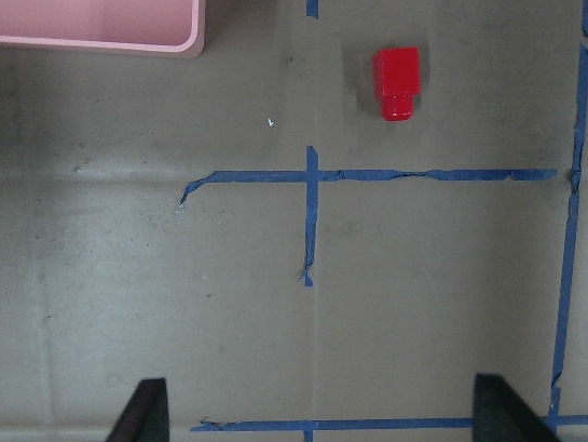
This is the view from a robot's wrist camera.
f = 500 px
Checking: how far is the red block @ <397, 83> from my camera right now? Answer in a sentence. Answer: From where the picture was taken, the red block @ <397, 83> is about 40 cm away.
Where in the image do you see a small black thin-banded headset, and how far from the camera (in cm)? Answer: There isn't a small black thin-banded headset in this view.
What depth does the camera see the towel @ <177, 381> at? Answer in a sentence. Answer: I can't find the towel in this picture.
